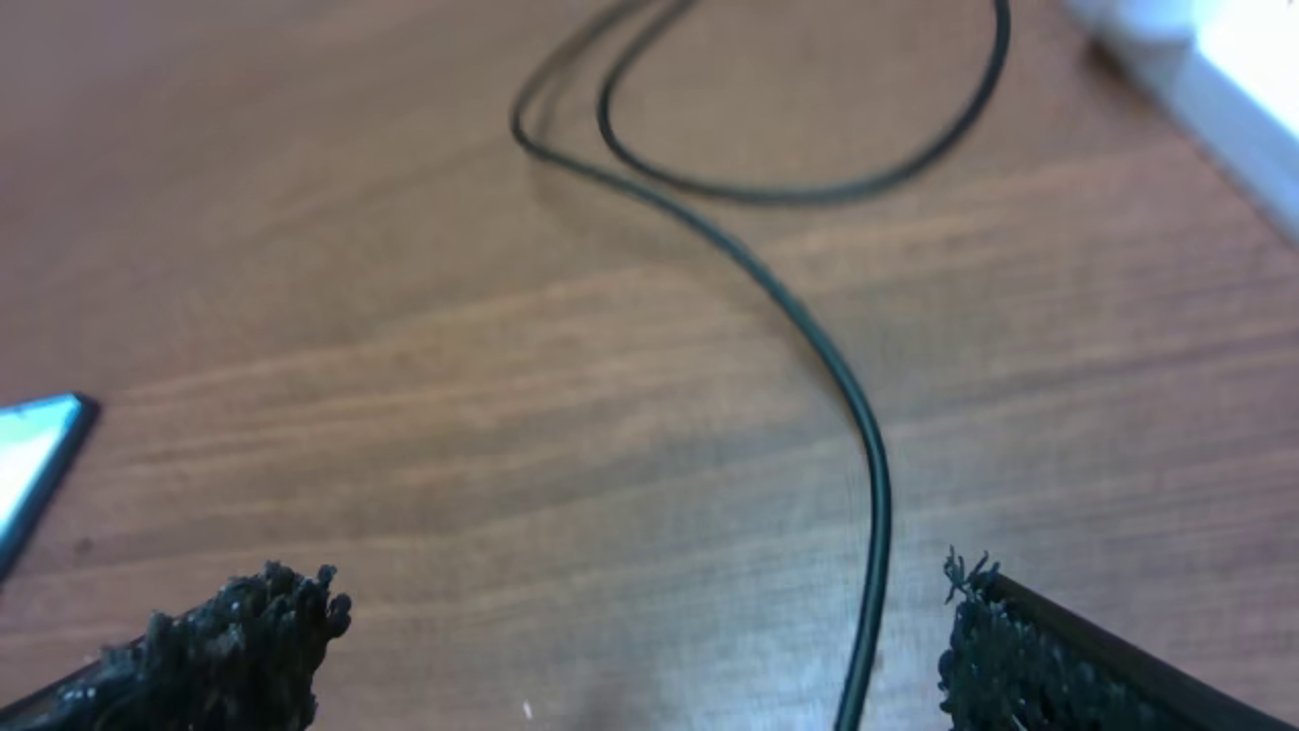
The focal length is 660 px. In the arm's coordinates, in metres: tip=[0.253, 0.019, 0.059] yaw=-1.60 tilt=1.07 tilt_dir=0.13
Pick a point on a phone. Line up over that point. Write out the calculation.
Phone: at (43, 425)
Where the gripper would land: (730, 689)
Error right in the image ~ -0.289 m
Error up in the image ~ 0.113 m
Image right, in the arm's axes = (cos(yaw), sin(yaw)) = (cos(-1.60), sin(-1.60)) = (-0.029, -1.000)
Image up, in the arm's axes = (-sin(yaw), cos(yaw)) = (1.000, -0.029)
Move = error right * image right + error up * image up = -0.289 * (-0.029, -1.000) + 0.113 * (1.000, -0.029) = (0.121, 0.286) m
Target = tip + move = (0.253, 0.019) + (0.121, 0.286) = (0.374, 0.305) m
Length of the move = sqrt(0.121**2 + 0.286**2) = 0.311 m
Lined up before the move (within 0.02 m)? 0.311 >= 0.02, so no
